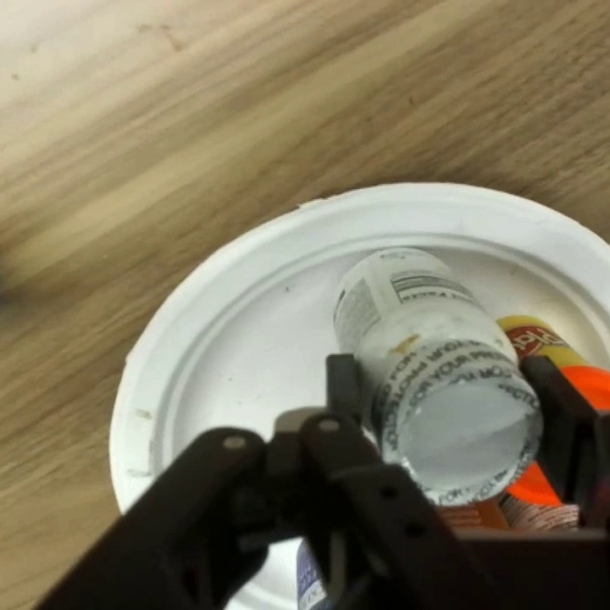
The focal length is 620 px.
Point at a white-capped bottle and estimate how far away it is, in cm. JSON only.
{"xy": [454, 413], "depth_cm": 15.0}
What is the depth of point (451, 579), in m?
0.08
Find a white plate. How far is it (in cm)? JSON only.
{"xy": [224, 365], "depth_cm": 23.4}
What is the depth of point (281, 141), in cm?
20.3
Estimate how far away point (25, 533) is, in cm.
26.4
